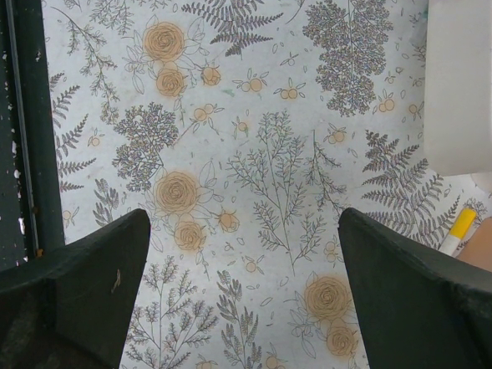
Operator: How far are the tips of the gripper jaws from the yellow-capped marker at column 467, row 216?
Robot: 286mm.
